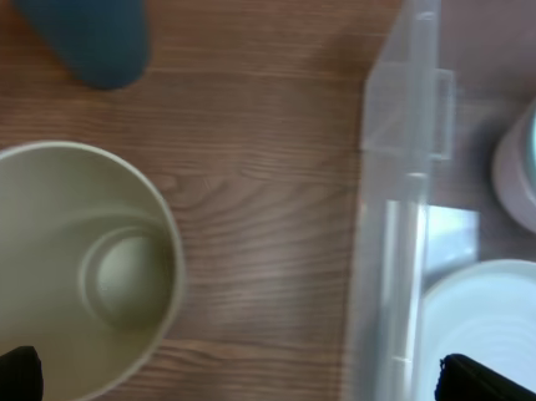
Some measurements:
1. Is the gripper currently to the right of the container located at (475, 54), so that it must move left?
no
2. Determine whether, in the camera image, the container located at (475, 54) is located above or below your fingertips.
above
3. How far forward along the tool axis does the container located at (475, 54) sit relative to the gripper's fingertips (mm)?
247 mm
